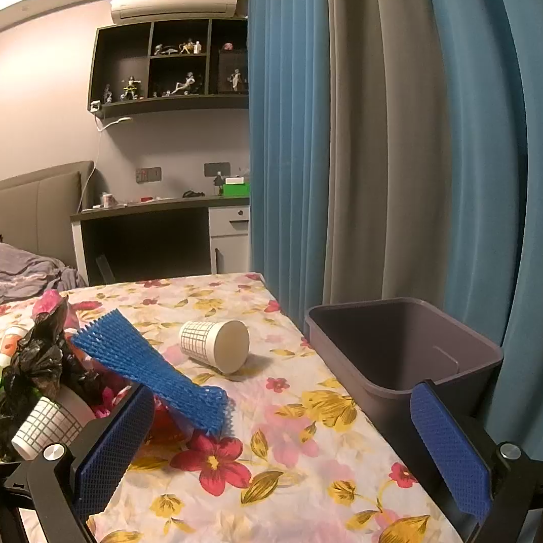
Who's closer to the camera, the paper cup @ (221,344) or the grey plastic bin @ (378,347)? the paper cup
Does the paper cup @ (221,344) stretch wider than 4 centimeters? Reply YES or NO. YES
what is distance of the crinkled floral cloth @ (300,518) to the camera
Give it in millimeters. 198 millimeters
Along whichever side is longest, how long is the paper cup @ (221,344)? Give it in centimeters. 9.1 centimeters
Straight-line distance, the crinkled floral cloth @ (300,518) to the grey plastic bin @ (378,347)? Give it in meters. 0.385 meters
